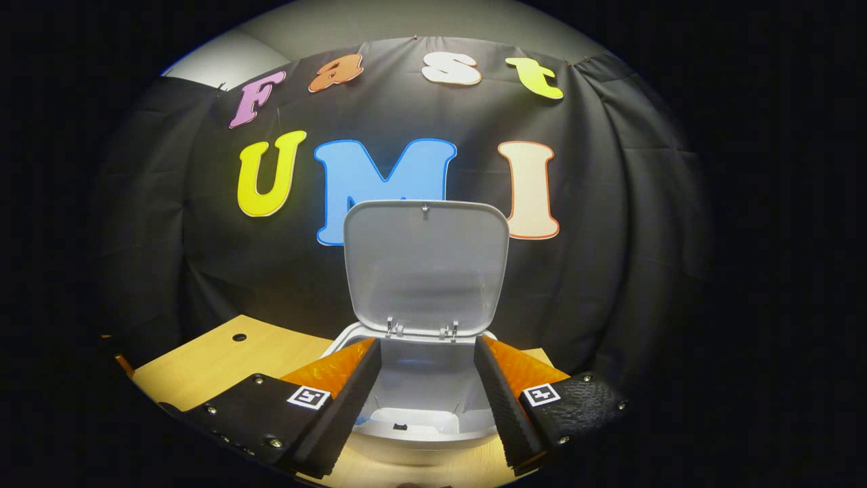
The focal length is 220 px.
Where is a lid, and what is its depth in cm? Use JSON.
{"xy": [425, 248], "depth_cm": 25.1}
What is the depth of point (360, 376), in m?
0.09
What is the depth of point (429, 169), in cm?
48.6
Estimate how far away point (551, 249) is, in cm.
51.4
